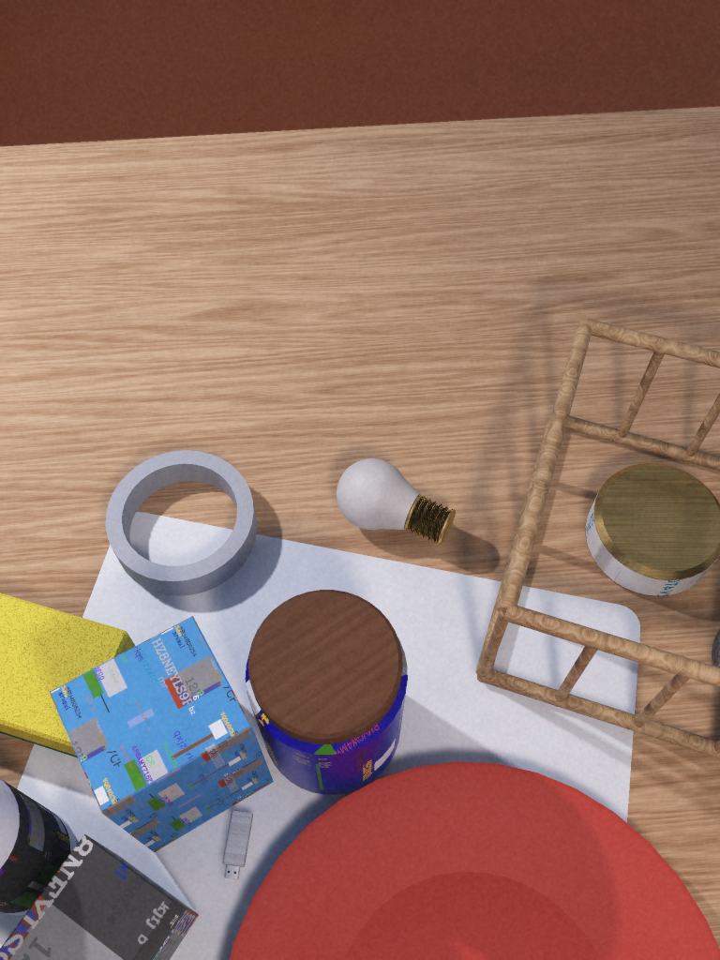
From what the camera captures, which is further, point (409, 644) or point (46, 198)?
point (46, 198)

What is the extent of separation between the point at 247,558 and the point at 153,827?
7.51 inches

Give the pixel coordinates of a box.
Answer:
[162, 736]

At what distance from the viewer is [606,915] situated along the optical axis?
513mm

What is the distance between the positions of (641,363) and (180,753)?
0.46 meters

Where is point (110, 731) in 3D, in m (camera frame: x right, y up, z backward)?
(-0.119, -0.120, -0.446)

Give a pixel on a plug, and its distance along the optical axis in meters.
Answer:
[237,843], 0.533 meters

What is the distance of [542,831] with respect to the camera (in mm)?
530

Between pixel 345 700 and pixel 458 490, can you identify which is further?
pixel 458 490

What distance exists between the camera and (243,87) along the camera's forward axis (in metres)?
2.07

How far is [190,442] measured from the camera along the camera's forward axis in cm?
67.4

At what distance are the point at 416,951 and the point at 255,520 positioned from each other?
10.93 inches

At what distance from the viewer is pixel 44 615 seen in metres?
0.57

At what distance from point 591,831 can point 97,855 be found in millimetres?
267

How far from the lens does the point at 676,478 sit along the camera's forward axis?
2.027ft

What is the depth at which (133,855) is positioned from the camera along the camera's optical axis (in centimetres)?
53.7

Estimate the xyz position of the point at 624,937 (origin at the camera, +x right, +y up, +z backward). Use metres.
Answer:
(0.144, -0.248, -0.507)

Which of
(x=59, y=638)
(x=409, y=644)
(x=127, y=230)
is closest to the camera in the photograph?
(x=59, y=638)

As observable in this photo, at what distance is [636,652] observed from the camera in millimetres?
475
